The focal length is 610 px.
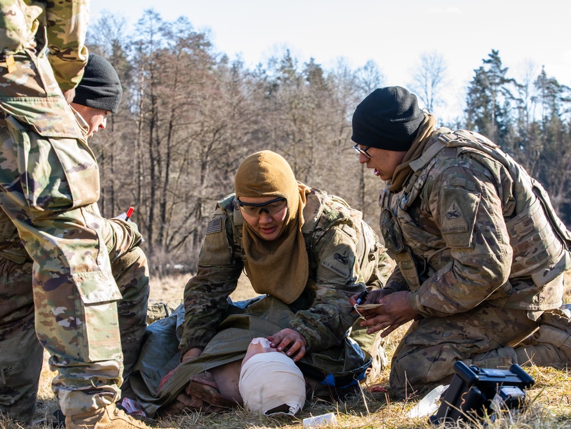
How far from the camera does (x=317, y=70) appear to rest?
129ft

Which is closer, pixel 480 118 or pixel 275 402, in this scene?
pixel 275 402

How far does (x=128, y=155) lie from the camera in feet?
96.7

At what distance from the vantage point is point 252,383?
3366 mm

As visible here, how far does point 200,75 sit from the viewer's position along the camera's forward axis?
2910 cm

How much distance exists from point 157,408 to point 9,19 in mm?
2351

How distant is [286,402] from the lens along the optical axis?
10.9ft

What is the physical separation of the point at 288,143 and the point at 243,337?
28.4 m

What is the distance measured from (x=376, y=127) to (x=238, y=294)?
29.1 feet

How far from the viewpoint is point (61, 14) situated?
2582 millimetres

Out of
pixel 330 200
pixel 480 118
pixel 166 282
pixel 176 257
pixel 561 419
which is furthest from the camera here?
pixel 480 118

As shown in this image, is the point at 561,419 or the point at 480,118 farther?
the point at 480,118

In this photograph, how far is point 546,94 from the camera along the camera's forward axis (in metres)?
45.9

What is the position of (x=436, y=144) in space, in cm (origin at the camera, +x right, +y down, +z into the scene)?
(89, -41, 358)

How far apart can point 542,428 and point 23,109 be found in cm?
231

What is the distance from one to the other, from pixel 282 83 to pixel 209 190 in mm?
10319

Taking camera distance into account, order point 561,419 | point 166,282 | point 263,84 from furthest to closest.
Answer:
point 263,84
point 166,282
point 561,419

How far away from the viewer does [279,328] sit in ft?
13.0

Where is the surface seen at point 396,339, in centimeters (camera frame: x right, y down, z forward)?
(94, 106, 516)

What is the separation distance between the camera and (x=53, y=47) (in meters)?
2.67

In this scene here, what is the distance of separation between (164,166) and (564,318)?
28.5 metres

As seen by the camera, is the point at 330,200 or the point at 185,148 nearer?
the point at 330,200

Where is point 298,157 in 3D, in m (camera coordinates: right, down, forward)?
(0.69, -2.94, 31.20)
